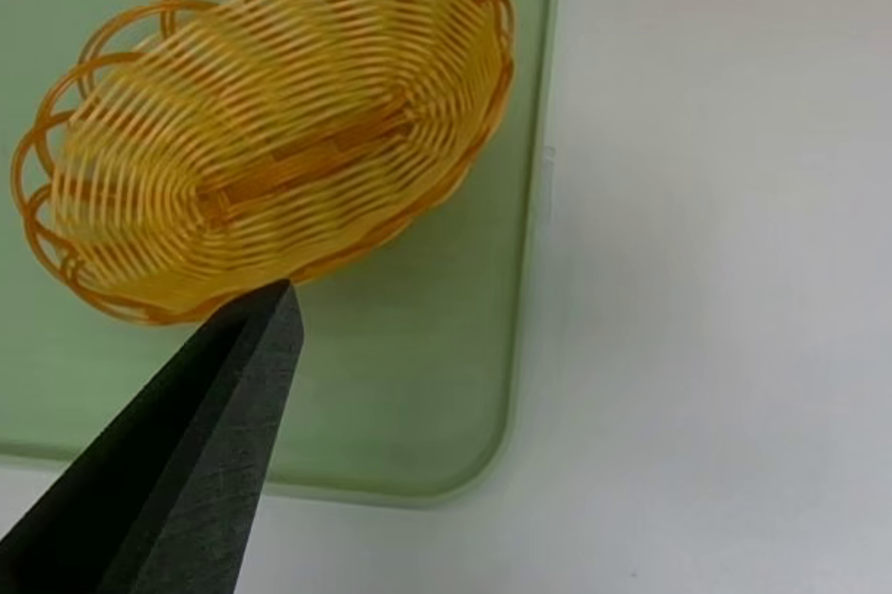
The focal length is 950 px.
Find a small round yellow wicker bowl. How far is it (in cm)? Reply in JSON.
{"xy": [267, 120], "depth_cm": 35.5}
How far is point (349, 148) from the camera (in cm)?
35.5
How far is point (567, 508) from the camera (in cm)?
34.8
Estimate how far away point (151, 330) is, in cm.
36.6
